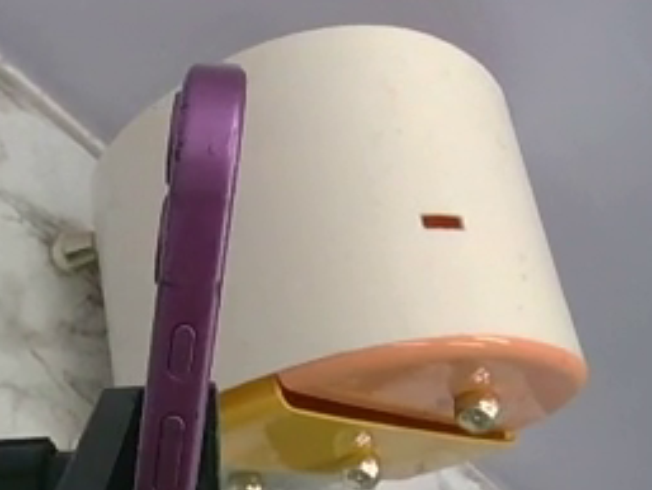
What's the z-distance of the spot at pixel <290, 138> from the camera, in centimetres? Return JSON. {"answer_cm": 47.6}
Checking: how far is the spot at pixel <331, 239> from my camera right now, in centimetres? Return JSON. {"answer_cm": 45.2}
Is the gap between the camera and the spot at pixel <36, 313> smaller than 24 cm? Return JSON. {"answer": false}
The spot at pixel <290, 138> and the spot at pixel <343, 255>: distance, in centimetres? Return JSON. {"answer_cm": 6.5}
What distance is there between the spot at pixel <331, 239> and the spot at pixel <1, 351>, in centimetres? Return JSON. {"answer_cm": 21.0}
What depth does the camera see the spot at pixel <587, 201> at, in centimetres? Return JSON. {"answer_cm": 68.7}
